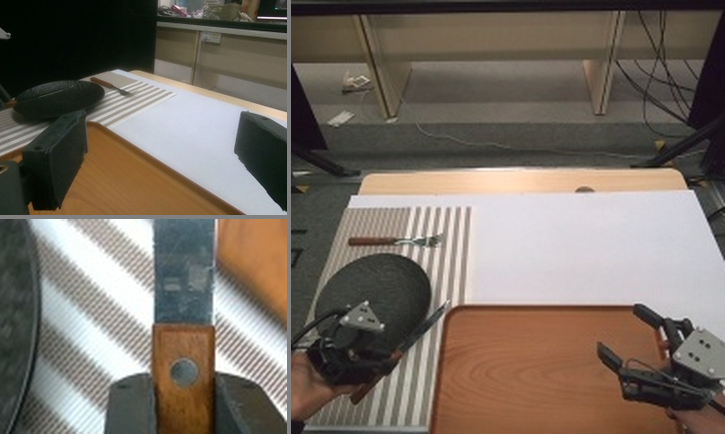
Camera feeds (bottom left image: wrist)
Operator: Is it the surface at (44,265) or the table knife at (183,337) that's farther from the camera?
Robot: The surface at (44,265) is the more distant one.
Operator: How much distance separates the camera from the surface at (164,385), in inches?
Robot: 3.7 inches or so.
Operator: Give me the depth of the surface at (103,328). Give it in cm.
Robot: 17.6 centimeters, roughly.
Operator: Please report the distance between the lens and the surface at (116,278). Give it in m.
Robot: Somewhere near 0.181 meters.
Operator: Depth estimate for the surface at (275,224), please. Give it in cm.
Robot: Roughly 18.9 centimeters.
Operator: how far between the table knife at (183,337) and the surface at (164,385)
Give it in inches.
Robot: Around 0.4 inches.
